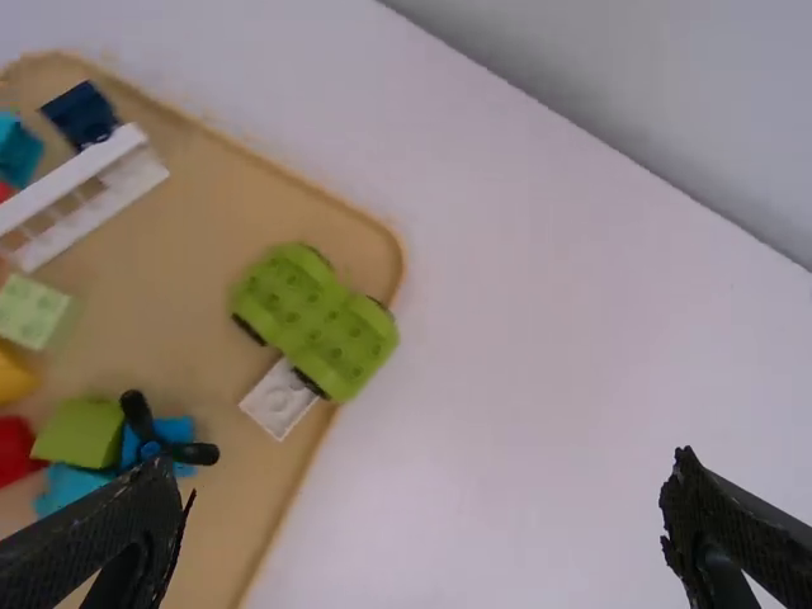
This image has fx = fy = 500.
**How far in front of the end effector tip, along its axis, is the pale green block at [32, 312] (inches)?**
6.4 inches

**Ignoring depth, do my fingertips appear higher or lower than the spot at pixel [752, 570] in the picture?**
higher

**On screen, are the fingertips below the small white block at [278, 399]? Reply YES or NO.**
YES

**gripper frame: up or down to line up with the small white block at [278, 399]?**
down

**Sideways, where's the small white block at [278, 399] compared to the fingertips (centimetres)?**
8.2 centimetres to the left

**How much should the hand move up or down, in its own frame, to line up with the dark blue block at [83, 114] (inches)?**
2.0 inches up

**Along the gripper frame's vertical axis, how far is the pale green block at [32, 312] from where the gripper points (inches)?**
1.7 inches down

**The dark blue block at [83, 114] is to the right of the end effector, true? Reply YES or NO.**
NO

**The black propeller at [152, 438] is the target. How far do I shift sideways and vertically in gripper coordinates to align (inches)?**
5.5 inches to the left / 4.0 inches down

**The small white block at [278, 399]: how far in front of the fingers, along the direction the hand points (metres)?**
0.169 metres

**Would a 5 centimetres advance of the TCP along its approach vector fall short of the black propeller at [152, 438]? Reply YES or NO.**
YES

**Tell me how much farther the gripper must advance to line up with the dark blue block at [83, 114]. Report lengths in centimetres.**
22.3 centimetres

